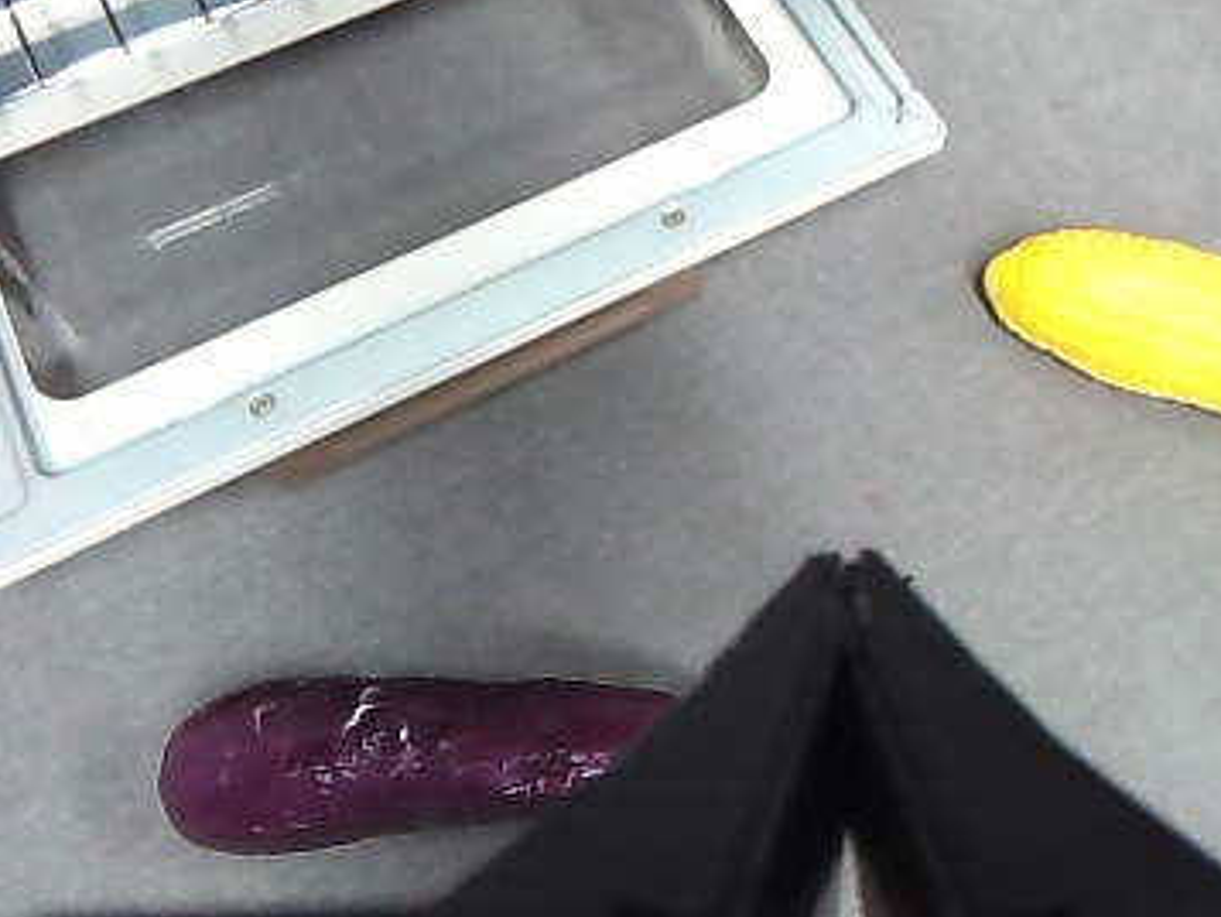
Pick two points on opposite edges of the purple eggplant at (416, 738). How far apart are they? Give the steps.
Actual size ~ 3.6 cm
Opposite edges: (413, 680), (422, 831)
Size in the image = sqrt((422 - 413)**2 + (831 - 680)**2) = 151 px
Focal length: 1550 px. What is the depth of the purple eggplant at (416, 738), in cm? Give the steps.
Depth = focal length * actual size / size in the image = 1550 * 3.6 / 151 = 37.0 cm
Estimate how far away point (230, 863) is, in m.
0.41
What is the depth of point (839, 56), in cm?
47.3
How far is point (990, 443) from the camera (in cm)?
46.9
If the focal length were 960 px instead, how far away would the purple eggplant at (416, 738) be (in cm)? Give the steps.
Depth = focal length * actual size / size in the image = 960 * 3.6 / 151 = 22.9 cm
